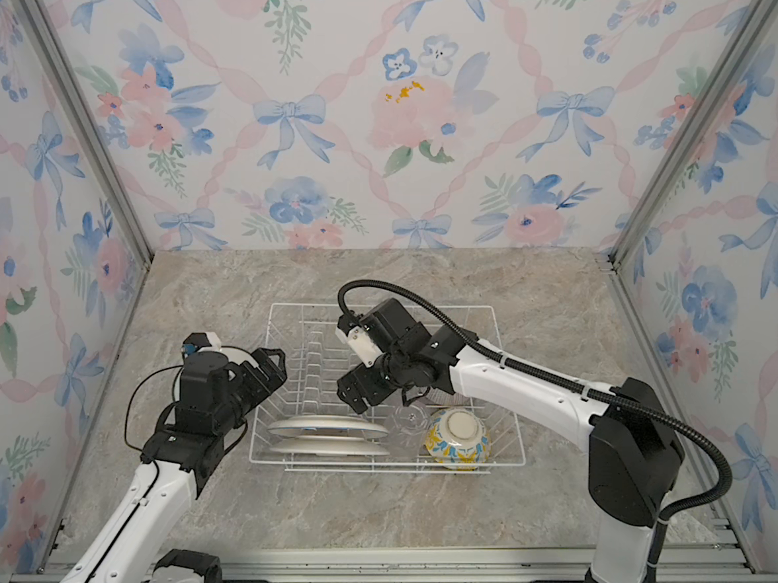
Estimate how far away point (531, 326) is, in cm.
109.9
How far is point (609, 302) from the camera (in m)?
1.14
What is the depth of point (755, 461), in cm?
83.9
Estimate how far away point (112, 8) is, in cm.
82.2
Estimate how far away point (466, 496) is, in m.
0.86
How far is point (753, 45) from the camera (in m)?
0.83
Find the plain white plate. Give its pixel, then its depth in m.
(330, 443), 0.930 m
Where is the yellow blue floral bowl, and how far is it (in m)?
(456, 439), 0.851 m
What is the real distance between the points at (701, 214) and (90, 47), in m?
1.18
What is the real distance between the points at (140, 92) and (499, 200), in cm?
78.2
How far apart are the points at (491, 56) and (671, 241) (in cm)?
56.9
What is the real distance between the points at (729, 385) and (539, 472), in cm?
38.5
